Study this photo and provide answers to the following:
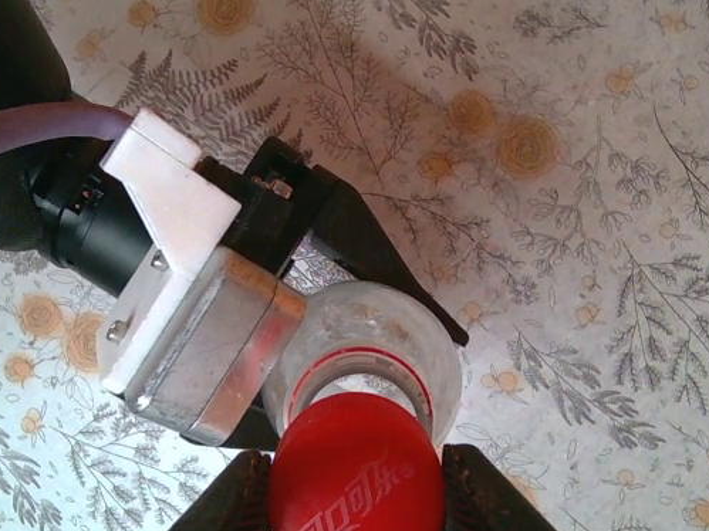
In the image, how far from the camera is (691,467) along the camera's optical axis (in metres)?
0.320

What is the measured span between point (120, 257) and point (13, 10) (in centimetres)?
8.2

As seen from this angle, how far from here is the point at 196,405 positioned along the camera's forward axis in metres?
0.119

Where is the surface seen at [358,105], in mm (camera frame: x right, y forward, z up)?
(3, 354, 100)

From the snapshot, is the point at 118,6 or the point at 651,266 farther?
the point at 118,6

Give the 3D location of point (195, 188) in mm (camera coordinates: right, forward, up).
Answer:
(-34, 120, 17)

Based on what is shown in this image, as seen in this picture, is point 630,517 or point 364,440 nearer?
point 364,440

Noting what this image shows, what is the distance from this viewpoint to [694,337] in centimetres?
32.5

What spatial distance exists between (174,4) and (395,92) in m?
0.160

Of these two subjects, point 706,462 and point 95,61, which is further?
point 95,61

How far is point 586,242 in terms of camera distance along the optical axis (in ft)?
1.098

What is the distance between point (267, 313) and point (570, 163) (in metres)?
0.274

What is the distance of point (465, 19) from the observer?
351mm

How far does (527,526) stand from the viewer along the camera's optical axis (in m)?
0.063

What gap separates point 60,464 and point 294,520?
1.116ft

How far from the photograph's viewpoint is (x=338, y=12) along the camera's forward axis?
1.178 ft

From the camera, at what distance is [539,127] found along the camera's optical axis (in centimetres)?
34.2

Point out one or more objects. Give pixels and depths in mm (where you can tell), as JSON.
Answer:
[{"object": "red cap", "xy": [355, 494], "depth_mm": 88}, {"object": "clear bottle", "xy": [364, 334]}]
